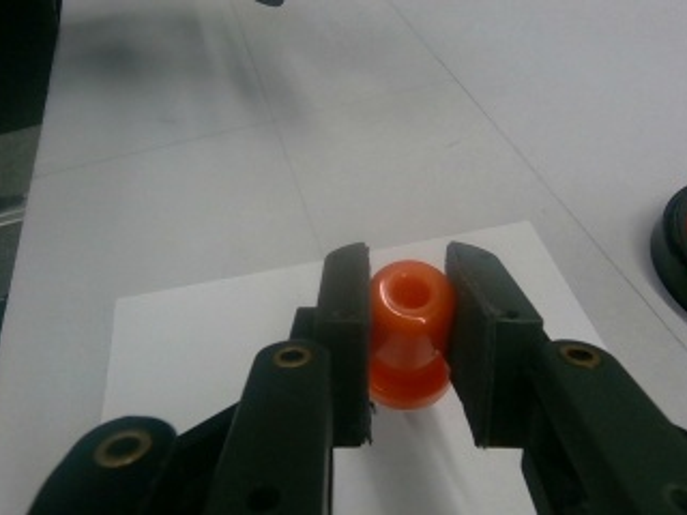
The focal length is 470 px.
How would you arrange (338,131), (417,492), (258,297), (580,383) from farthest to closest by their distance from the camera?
(338,131), (258,297), (417,492), (580,383)

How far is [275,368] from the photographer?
0.219 ft

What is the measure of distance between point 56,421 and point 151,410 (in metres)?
0.03

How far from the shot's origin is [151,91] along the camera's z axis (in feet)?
0.79

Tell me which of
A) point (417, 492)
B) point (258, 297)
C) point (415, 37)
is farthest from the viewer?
point (415, 37)

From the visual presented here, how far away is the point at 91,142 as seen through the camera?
218 millimetres

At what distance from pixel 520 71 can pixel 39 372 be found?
0.24 metres

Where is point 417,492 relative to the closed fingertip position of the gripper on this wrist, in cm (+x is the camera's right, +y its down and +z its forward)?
(0.4, 5.3, 0.4)

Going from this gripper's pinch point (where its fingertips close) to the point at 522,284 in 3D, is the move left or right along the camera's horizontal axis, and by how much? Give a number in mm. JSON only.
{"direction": "right", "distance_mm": 45}

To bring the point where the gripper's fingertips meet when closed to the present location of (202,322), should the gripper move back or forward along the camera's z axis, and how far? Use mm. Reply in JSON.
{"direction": "forward", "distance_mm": 40}

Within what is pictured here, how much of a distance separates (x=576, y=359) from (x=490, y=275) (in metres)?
0.02

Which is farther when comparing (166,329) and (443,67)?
(443,67)

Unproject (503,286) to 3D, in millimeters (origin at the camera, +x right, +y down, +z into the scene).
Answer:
(29, 5, 82)

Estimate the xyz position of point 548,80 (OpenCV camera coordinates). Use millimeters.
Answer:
(100, -86, 222)

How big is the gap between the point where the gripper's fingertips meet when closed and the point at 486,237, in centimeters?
6.6

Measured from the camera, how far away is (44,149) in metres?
0.22

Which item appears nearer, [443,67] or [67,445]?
[67,445]

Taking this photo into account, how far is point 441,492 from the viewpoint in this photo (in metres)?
0.12

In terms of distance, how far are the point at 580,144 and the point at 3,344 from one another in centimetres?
22.5

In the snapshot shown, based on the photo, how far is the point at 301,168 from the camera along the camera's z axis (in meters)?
0.20

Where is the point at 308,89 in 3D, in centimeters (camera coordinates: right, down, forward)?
(-1.7, -8.4, 23.2)

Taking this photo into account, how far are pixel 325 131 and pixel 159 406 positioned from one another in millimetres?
131

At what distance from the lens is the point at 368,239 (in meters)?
0.17

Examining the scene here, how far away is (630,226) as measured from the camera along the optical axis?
0.16m

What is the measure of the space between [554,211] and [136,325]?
15.1 centimetres

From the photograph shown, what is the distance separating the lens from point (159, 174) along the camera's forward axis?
20.0 cm
